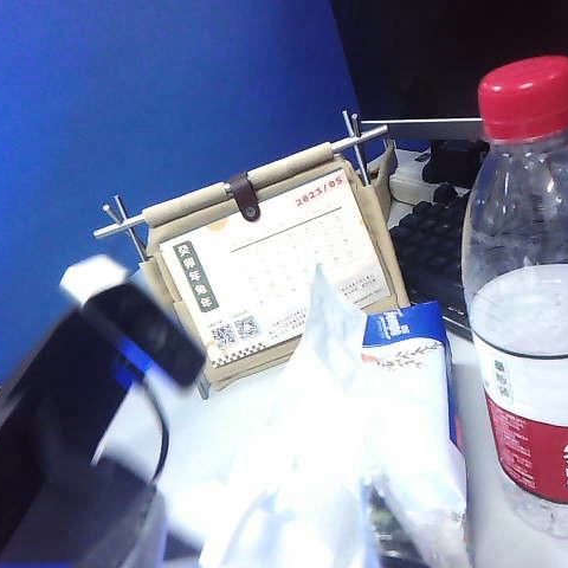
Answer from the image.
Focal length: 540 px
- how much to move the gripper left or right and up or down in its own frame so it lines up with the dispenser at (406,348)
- Right 6.4 centimeters, down 13.0 centimeters.
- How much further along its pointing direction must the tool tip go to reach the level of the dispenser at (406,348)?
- 20.5 centimeters.
